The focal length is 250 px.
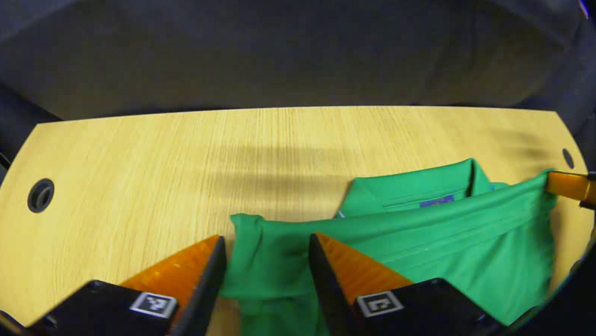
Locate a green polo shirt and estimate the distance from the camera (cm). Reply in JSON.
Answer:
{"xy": [455, 242], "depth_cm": 16.7}

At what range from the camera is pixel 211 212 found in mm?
188

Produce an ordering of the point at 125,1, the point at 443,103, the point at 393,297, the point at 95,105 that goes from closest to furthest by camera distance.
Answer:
the point at 393,297 → the point at 125,1 → the point at 95,105 → the point at 443,103

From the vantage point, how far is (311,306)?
0.14m

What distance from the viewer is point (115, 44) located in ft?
0.49

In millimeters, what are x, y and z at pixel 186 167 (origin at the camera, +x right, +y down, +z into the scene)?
(-107, 2, 215)

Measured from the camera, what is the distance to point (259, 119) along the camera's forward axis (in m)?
0.26

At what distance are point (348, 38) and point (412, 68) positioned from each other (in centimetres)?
8.9

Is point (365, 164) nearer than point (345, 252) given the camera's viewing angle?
No

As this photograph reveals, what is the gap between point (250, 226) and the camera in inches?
6.75

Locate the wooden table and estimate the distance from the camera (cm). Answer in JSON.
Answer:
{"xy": [131, 183], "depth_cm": 19.7}

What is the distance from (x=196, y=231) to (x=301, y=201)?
0.299 feet

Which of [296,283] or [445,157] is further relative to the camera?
[445,157]

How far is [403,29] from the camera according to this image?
175 millimetres

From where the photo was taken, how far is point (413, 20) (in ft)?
0.54

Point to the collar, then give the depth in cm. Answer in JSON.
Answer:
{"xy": [418, 191], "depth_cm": 20.0}

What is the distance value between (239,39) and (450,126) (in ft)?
0.90

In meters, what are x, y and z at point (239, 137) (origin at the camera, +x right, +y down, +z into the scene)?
(-0.060, -0.035, 0.242)

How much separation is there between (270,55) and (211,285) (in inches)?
8.29

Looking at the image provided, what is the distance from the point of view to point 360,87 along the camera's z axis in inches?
9.80
